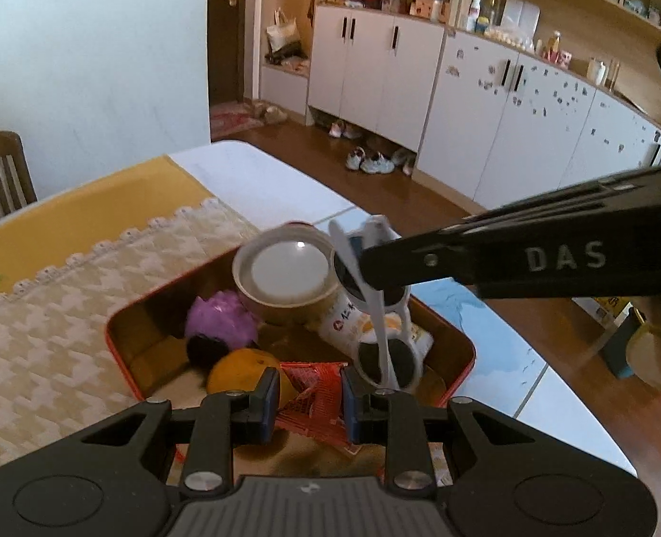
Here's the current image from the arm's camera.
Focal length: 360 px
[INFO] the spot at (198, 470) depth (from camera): 5.8 centimeters
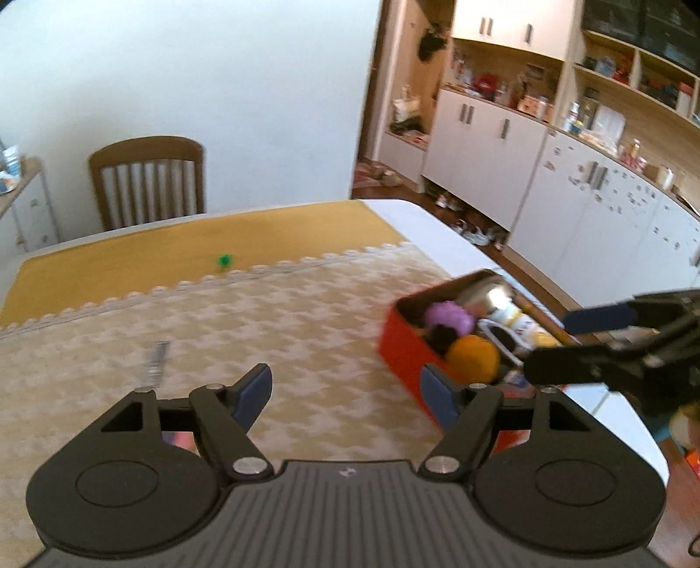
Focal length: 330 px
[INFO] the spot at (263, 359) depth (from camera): 32.2 centimeters
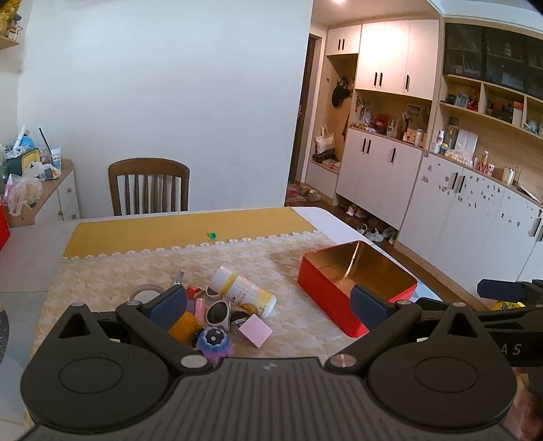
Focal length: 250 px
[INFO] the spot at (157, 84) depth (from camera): 101.8 centimeters
